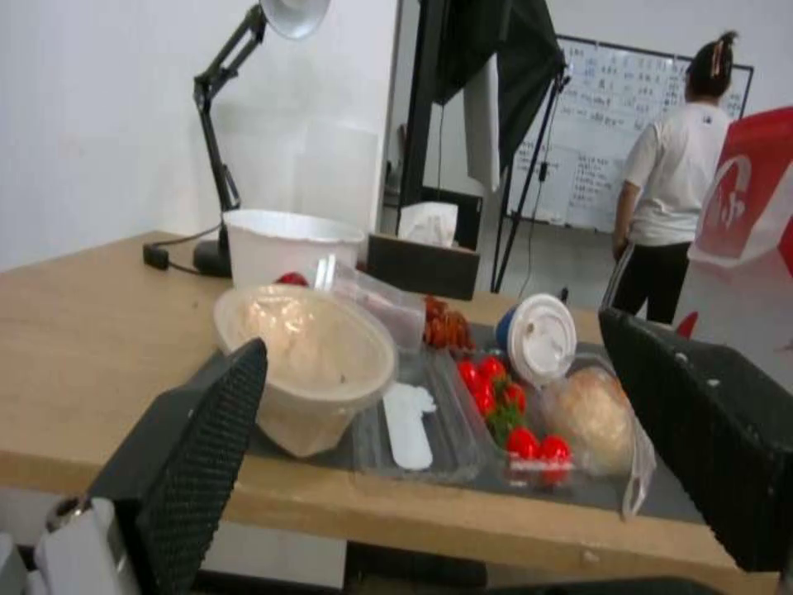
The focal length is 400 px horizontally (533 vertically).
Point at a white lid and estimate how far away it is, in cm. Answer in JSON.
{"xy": [541, 341], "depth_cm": 47.8}
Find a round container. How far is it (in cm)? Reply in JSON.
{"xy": [271, 242], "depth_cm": 52.3}
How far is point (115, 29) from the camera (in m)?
0.78
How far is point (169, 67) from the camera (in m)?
0.80
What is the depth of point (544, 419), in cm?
39.4
